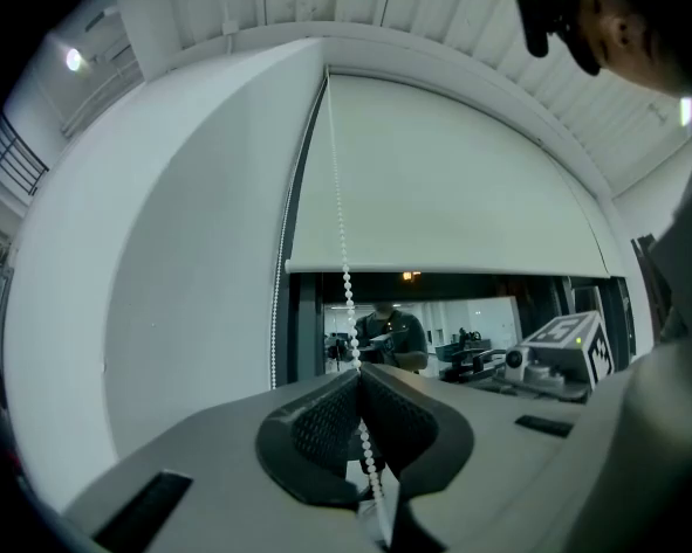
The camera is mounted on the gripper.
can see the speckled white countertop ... false
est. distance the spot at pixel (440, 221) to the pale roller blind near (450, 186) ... 13.1 centimeters
